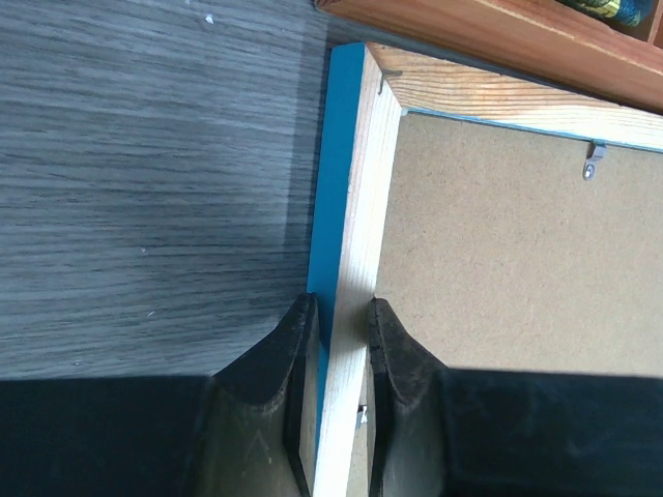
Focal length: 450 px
Judging from the image, how far is the spot at pixel (x=551, y=127) from the spot at pixel (x=242, y=180), in mm? Answer in a sentence.
Taking depth into account, the spot at pixel (x=551, y=127) and the spot at pixel (x=242, y=180) are 114 mm apart.
What's farther from the viewpoint: the spot at pixel (x=396, y=329) or the spot at pixel (x=443, y=216)? Answer in a sentence.
Between the spot at pixel (x=396, y=329) and the spot at pixel (x=443, y=216), the more distant from the lens is the spot at pixel (x=443, y=216).
What's the range from the camera to the spot at pixel (x=242, y=180), in mm? Answer in a sentence.
From where the picture was taken, the spot at pixel (x=242, y=180) is about 133 mm away.
Depth of the spot at pixel (x=544, y=163) from the viewer, in mm? Answer in a sentence.
Seen from the camera, the spot at pixel (x=544, y=163) lies at a depth of 178 mm.
